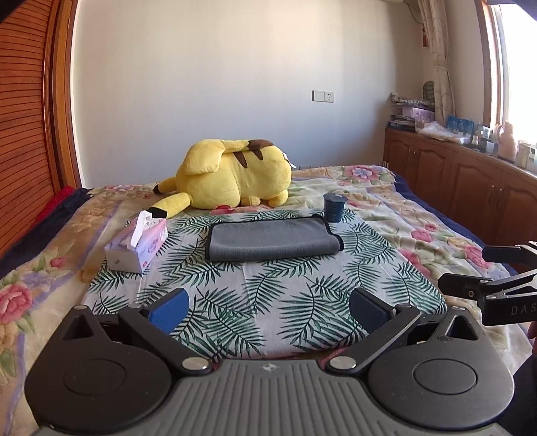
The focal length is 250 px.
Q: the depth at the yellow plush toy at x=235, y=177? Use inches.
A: 29.9 in
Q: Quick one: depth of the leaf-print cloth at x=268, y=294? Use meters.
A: 0.404 m
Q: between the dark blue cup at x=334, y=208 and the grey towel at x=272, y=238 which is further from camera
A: The dark blue cup
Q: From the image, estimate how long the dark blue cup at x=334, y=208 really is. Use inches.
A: 3.1 in
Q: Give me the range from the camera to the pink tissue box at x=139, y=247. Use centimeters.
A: 42.7 cm
